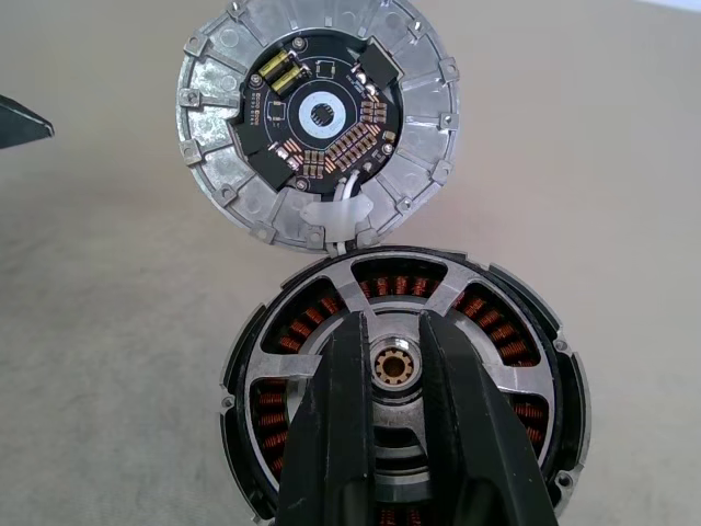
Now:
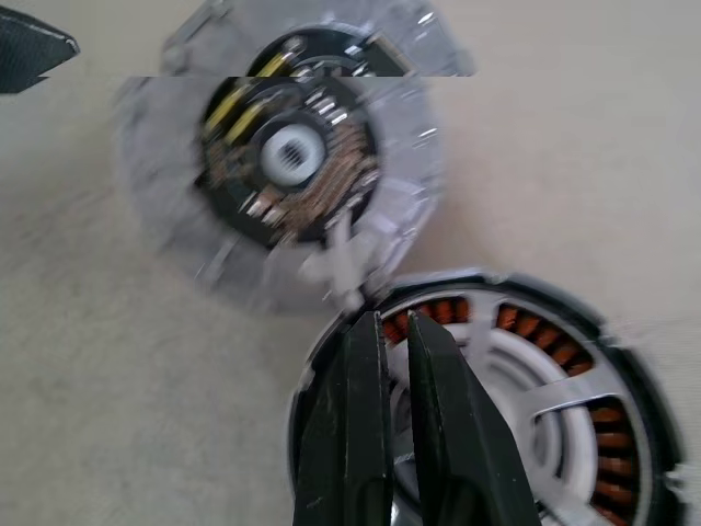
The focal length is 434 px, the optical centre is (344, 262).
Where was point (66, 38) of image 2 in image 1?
[44, 123]
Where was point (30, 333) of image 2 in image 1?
out of view
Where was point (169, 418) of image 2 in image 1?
[81, 475]
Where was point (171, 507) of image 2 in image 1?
out of view
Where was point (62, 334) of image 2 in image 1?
out of view
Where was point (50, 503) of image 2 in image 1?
out of view
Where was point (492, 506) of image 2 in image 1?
on the gripper
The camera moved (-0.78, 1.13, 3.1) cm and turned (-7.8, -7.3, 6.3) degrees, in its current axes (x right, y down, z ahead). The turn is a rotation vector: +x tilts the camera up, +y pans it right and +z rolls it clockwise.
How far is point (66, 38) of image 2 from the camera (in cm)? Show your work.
Match in image 1: (44, 123)
Lens distortion: small
Without the rotation = (44, 123) rotated by (7.8, 7.3, -6.3) degrees = (92, 99)
Disparity in y = 99 - 38 = 61 px
Pixels from centre = 99 - 262 = -163 px
Depth = (focal length * move down - pixels from centre * move ahead) / disparity = (434 * 1.13 - (-163) * 3.1) / 61 = (490.42 - (-505.3)) / 61 = 995.72 / 61 = 16.3 cm
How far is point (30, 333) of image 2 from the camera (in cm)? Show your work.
Match in image 1: out of view, so can't triangulate
Depth: about 17.7 cm
